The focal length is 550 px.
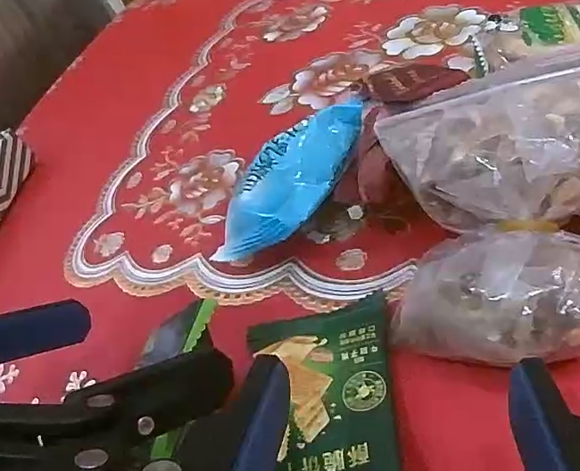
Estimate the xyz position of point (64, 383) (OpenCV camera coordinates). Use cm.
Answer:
(-11.1, 6.9, 24.2)

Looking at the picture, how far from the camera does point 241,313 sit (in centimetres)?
21.9

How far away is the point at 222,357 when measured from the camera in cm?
15.7

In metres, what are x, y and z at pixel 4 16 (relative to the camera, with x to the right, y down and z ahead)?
(-0.416, -0.300, 0.657)

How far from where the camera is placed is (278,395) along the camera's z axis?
107mm

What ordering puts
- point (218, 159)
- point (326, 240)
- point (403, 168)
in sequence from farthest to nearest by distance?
1. point (218, 159)
2. point (326, 240)
3. point (403, 168)

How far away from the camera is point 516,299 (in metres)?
0.137

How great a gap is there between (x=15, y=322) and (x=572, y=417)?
192 millimetres

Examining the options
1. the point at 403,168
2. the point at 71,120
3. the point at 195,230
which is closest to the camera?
the point at 403,168

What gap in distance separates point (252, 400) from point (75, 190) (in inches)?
11.62

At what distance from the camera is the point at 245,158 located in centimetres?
28.2

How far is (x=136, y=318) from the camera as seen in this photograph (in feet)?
0.804

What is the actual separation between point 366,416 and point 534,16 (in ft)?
0.620

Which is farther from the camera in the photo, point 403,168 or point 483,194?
point 403,168

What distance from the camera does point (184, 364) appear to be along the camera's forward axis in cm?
14.6

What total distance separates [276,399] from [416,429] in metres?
0.071

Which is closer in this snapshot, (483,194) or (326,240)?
(483,194)

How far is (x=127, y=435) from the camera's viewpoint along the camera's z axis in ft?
0.390

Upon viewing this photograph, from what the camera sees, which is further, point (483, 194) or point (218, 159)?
point (218, 159)

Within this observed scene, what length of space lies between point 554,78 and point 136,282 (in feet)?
0.670

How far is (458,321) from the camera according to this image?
14.9cm

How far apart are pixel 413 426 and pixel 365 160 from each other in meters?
0.096

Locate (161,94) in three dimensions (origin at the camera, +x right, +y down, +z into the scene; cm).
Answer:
(-9.5, -10.0, 38.1)
